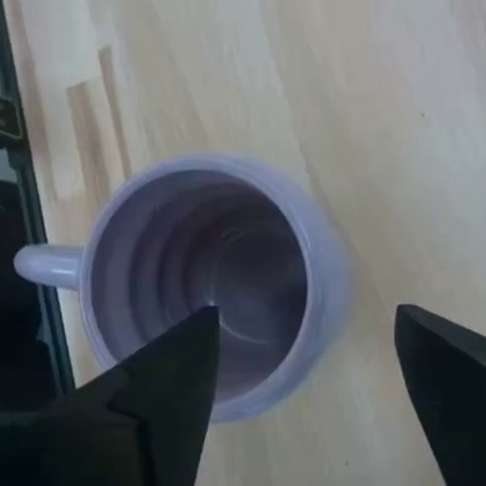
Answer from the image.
What offset, measured in the gripper's frame, separates the fingertips from the ribbed lavender mug?
Answer:
Left by 3.9 cm, up by 0.4 cm, forward by 6.7 cm
